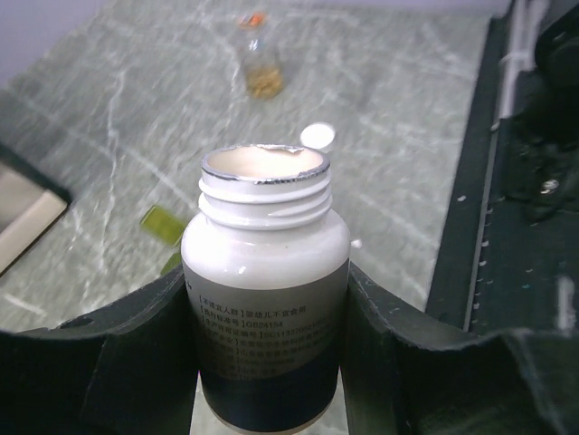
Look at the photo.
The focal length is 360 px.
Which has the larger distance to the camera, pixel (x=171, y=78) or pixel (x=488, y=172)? Pixel (x=171, y=78).
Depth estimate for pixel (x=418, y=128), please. 41.2 cm.
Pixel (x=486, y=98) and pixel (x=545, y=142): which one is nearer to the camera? Pixel (x=545, y=142).
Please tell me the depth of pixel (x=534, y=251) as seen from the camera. 31.0 cm.
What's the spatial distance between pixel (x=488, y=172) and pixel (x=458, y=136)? 5.6 cm.
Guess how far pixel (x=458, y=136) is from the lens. 39.7 cm.
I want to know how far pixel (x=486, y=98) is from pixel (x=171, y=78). 43.5 cm.
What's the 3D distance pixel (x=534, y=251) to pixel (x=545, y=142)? 12.3 cm.
